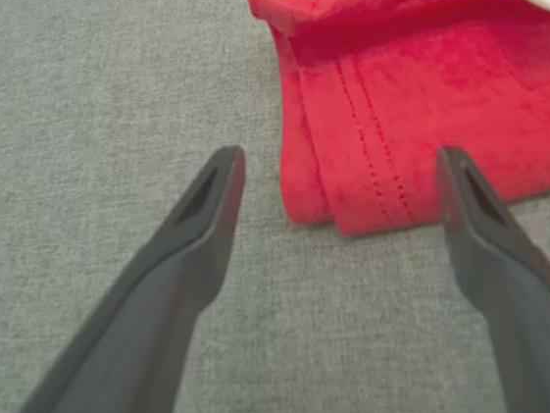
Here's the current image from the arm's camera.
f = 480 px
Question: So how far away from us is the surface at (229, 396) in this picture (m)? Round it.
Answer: It's about 0.12 m away.

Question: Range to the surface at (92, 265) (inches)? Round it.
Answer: Around 6 in.

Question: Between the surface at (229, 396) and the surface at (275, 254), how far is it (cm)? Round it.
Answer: About 3 cm, straight-line.

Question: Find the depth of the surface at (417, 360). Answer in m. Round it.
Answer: Looks like 0.11 m.

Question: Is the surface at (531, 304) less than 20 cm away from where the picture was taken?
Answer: yep

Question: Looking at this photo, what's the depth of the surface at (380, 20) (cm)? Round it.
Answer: Looks like 12 cm.

